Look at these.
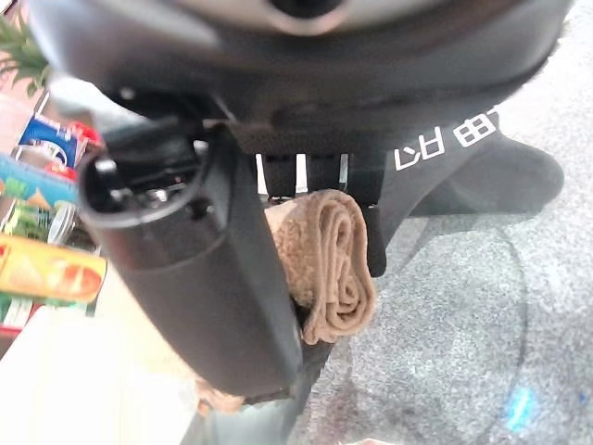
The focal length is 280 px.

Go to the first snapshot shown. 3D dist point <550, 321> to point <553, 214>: 14.5 centimetres
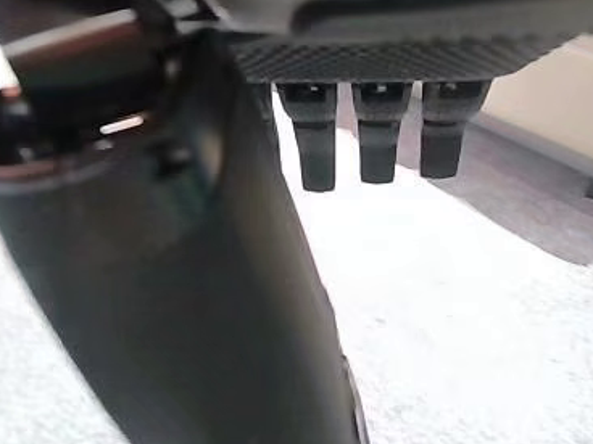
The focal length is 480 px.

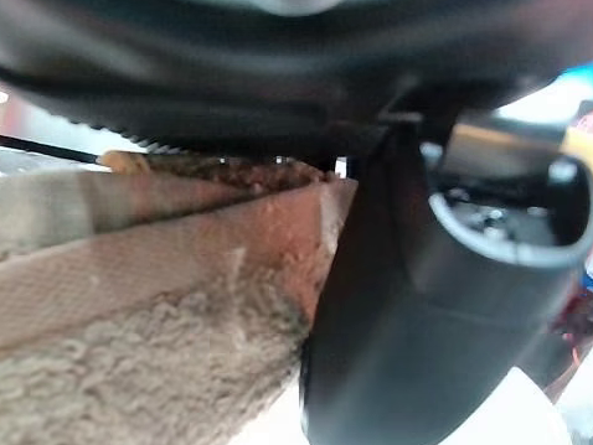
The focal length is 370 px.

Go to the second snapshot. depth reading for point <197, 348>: 6.5 centimetres
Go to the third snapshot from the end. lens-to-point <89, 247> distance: 40.7 centimetres
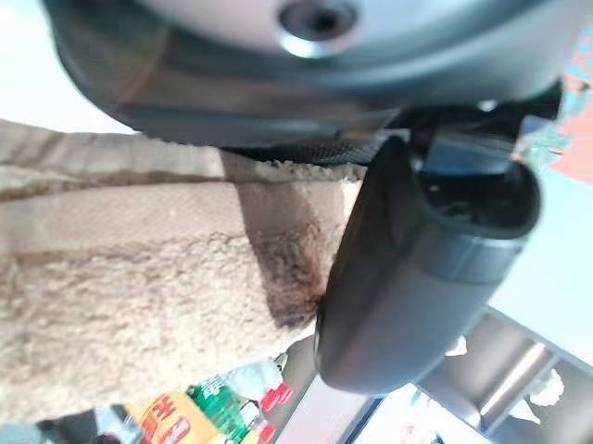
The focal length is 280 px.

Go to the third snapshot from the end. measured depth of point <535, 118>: 68.4 centimetres
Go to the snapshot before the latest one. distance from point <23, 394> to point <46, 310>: 1.4 centimetres
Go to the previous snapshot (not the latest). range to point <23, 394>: 5.9 centimetres
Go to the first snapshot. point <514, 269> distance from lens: 38.6 centimetres
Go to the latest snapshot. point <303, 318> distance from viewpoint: 8.5 centimetres
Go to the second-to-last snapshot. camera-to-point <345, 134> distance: 7.0 centimetres
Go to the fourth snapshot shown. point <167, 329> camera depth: 7.8 centimetres
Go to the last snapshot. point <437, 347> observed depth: 6.9 centimetres
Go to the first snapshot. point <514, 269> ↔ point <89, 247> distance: 60.6 centimetres
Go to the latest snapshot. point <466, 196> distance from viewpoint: 5.8 centimetres
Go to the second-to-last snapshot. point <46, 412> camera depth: 6.1 centimetres
